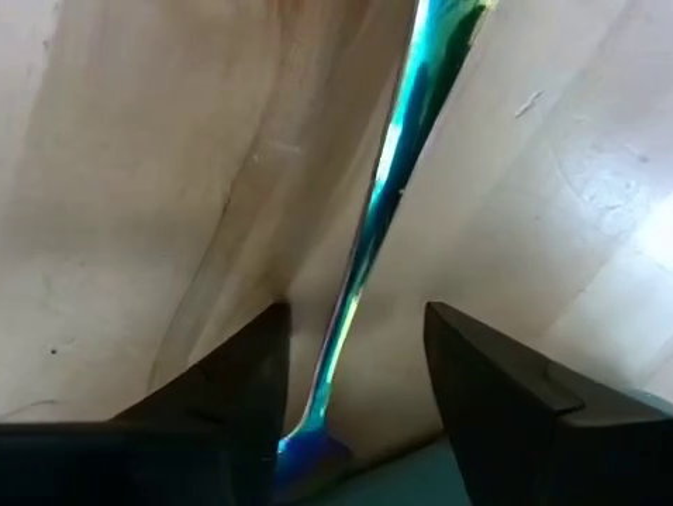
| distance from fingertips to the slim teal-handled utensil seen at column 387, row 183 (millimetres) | 36 |
